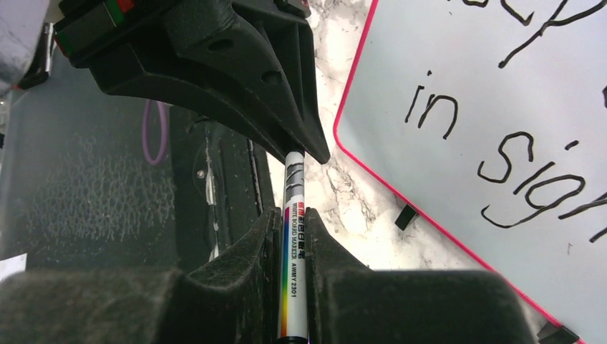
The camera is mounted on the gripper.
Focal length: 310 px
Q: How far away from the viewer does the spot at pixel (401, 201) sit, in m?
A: 0.356 meters
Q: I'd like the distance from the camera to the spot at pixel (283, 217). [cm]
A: 13.9 centimeters
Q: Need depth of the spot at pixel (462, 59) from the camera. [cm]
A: 23.5 centimeters
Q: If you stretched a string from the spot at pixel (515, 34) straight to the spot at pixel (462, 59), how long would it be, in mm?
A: 36 millimeters
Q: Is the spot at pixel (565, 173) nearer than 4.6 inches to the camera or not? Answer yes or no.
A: no
